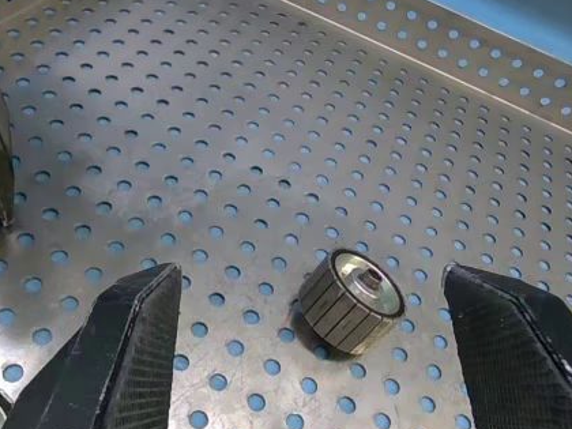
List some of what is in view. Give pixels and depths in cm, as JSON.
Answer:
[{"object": "loose roller", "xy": [350, 301], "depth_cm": 18.8}]

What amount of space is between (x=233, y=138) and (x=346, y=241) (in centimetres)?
7.6

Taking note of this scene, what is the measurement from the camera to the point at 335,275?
0.191m

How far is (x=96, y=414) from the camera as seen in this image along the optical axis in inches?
2.33

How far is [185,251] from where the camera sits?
21.3cm

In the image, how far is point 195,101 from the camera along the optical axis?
0.903 ft

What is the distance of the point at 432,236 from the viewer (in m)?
0.265

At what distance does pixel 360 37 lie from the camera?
37.5 centimetres

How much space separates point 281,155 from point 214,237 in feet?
0.216

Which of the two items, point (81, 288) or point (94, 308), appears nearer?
point (94, 308)

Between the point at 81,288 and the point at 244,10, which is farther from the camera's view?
the point at 244,10

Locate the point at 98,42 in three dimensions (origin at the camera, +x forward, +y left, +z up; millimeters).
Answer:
(281, 99, 91)

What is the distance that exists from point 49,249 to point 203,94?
124mm

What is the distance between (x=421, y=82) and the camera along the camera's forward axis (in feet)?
1.175

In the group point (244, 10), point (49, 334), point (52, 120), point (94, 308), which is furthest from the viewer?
point (244, 10)

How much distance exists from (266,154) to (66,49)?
116 mm

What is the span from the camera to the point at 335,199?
0.855 feet

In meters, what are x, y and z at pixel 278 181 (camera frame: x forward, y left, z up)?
(0.257, 0.004, 0.015)
